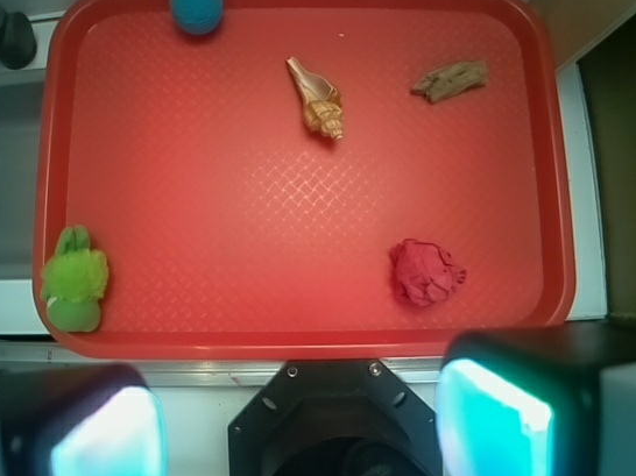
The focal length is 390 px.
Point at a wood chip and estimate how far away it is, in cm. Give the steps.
Position in the image: (450, 80)
Edge pixels: (444, 67), (455, 95)
Size in pixels = sqrt((455 - 444)^2 + (95 - 67)^2) = 30 px
Physical size ≈ 2.3 cm
Distance from the camera = focal length * physical size / size in pixels = 390 * 2.3 / 30 = 29.9 cm
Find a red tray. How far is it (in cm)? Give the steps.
Position in the image: (298, 333)
Edge pixels: (39, 169), (566, 169)
Size in pixels = 566 - 39 = 527 px
Physical size ≈ 39.6 cm
Distance from the camera = focal length * physical size / size in pixels = 390 * 39.6 / 527 = 29.3 cm
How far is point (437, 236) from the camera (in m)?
0.290
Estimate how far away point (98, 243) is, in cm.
28.1
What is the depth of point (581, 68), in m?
0.311
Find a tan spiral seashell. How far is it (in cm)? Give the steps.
Position in the image: (317, 98)
Edge pixels: (302, 102), (337, 91)
Size in pixels = sqrt((337 - 302)^2 + (102 - 91)^2) = 37 px
Physical size ≈ 2.8 cm
Distance from the camera = focal length * physical size / size in pixels = 390 * 2.8 / 37 = 29.5 cm
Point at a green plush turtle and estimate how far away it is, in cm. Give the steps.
Position in the image: (75, 282)
Edge pixels: (64, 330), (84, 227)
Size in pixels = sqrt((84 - 64)^2 + (330 - 227)^2) = 105 px
Physical size ≈ 7.4 cm
Distance from the camera = focal length * physical size / size in pixels = 390 * 7.4 / 105 = 27.5 cm
